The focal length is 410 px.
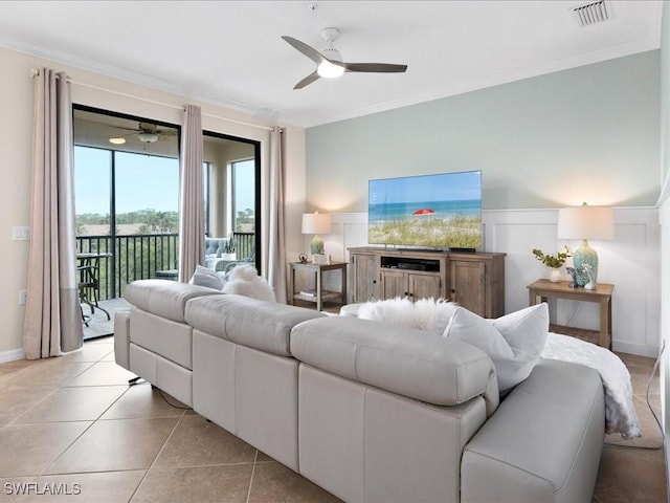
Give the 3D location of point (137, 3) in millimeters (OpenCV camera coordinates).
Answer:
(-1361, -1708, 2836)

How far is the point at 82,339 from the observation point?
374 cm

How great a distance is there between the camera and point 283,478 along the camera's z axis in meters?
1.80

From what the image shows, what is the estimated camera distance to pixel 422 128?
4840 mm

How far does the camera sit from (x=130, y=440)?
2127 millimetres

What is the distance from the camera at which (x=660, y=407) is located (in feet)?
8.02

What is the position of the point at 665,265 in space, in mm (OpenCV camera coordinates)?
(1827, 78, 2273)

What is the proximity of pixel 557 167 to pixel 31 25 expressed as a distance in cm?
458

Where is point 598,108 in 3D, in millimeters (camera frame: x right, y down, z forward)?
(2347, -1274, 3664)

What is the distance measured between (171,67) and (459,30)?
8.72 feet

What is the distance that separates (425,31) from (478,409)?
303 centimetres

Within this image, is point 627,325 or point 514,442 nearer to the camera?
point 514,442

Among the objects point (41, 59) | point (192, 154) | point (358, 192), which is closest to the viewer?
point (41, 59)

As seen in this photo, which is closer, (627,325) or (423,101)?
(627,325)

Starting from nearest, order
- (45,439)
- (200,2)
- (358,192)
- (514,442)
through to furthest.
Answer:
(514,442) < (45,439) < (200,2) < (358,192)

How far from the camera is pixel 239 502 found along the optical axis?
1.64m

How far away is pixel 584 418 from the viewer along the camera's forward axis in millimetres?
1281

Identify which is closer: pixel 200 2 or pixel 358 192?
pixel 200 2

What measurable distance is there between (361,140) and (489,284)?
8.46ft

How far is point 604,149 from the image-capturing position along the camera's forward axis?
3.64m

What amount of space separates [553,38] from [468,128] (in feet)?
4.00

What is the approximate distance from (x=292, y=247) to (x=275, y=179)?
1.01 meters

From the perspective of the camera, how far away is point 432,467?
3.80 feet
